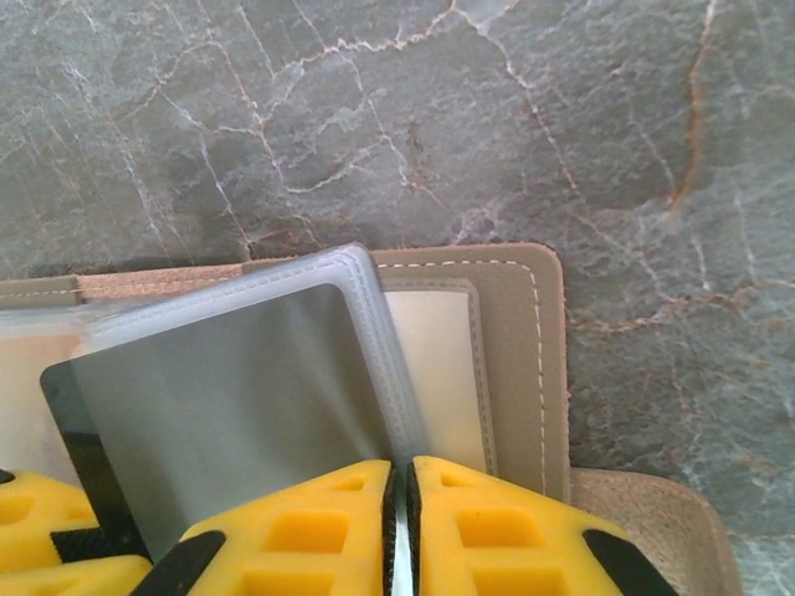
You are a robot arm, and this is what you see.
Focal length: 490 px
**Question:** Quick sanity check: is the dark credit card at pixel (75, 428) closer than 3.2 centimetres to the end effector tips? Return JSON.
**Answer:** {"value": false}

